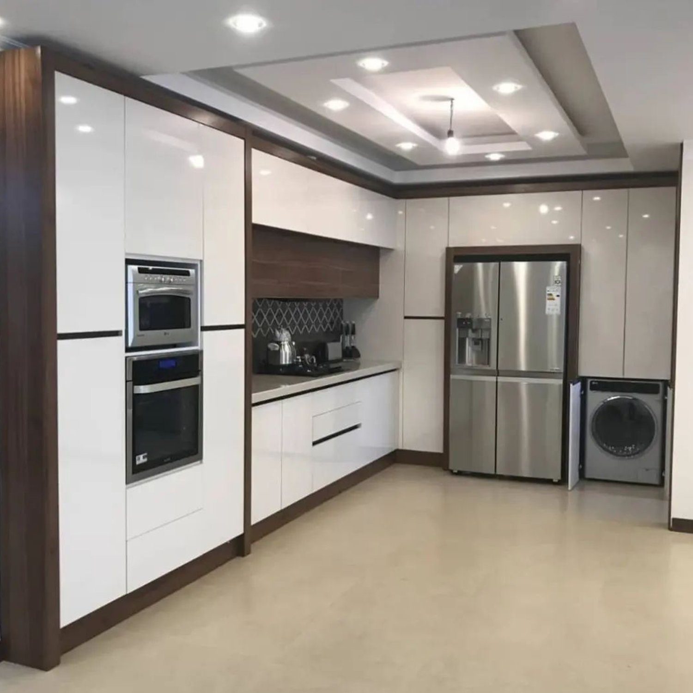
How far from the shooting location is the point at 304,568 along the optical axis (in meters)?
4.02

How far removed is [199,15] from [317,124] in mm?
2283

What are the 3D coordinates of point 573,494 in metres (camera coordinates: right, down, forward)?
(1.65, 1.07, 5.59)

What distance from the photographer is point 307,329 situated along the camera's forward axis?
6012mm

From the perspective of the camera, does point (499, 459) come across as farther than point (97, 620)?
Yes

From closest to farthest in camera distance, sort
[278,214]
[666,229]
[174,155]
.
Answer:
[174,155]
[278,214]
[666,229]

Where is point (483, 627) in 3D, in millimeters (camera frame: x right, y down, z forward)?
(588, 1209, 3316)

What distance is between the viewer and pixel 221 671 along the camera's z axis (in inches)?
114

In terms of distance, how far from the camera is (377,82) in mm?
3988

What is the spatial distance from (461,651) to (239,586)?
1190 millimetres

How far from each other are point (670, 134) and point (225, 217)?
101 inches

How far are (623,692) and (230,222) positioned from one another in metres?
2.71

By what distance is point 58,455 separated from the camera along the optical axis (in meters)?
2.86

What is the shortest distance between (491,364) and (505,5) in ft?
12.5

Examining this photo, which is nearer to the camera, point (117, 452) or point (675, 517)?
point (117, 452)

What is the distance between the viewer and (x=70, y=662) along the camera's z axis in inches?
116

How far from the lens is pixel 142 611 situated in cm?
343

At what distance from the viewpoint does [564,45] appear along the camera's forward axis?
3373 millimetres

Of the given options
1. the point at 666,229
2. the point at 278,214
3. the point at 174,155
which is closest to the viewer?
the point at 174,155

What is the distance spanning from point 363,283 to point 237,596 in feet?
10.3

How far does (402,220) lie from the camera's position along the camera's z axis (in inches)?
252

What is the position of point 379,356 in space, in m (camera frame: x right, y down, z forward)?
(0.28, 0.08, 6.56)

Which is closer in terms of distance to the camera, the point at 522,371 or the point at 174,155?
the point at 174,155
